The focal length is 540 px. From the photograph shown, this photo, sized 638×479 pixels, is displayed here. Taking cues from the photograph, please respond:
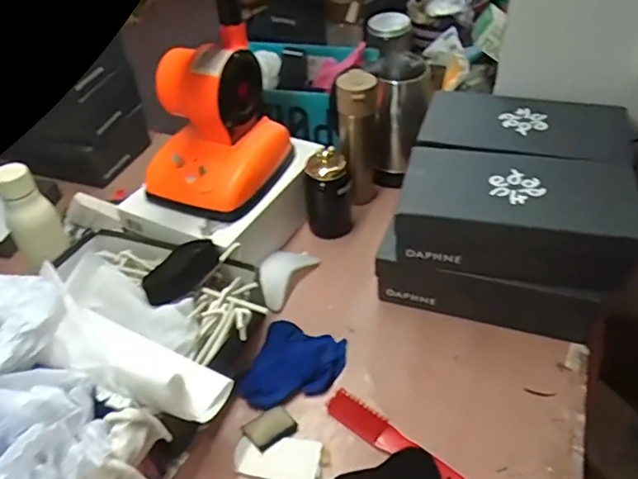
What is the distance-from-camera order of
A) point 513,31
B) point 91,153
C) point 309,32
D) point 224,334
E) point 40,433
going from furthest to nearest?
point 309,32
point 91,153
point 513,31
point 224,334
point 40,433

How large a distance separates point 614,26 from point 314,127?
53.3 centimetres

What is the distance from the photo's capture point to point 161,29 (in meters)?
1.026

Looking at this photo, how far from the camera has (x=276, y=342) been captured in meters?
0.735

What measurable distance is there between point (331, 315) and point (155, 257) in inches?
11.12

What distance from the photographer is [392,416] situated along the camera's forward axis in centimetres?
69.1

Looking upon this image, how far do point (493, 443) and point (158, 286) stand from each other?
1.516 ft

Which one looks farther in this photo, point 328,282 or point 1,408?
point 328,282

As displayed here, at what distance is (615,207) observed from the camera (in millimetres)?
670

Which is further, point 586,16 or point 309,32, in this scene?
point 309,32

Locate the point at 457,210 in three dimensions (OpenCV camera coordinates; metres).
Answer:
(0.176, -0.037, 0.690)

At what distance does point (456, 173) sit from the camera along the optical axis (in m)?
0.744

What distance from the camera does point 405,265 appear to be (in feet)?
2.500

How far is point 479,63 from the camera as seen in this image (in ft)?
3.820

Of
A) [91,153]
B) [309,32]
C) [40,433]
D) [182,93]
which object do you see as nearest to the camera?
[40,433]

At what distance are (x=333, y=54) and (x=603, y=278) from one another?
745 millimetres

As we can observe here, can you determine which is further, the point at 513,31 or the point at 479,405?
the point at 513,31

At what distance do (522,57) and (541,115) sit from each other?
185 mm

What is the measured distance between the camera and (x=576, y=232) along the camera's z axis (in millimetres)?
646

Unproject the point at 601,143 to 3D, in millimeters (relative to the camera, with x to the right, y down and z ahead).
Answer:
(407, -139, 783)

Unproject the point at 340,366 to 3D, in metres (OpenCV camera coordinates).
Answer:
(0.030, 0.175, 0.751)

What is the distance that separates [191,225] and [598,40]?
2.146 ft

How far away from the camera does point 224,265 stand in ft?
2.630
